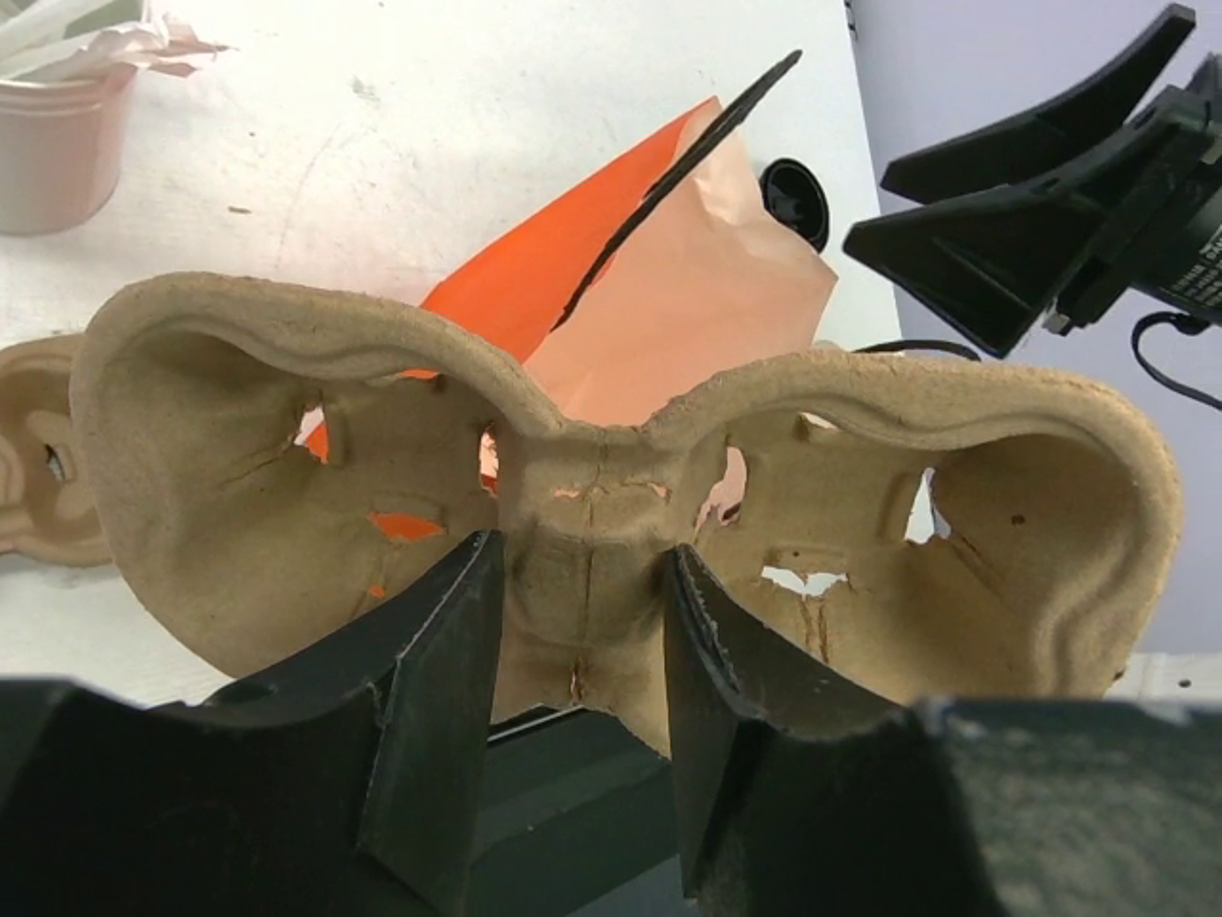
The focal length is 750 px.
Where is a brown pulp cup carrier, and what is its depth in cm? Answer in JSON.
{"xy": [249, 543], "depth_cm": 16.9}
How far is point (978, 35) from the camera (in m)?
0.837
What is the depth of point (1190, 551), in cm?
73.0
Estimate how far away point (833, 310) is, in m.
0.799
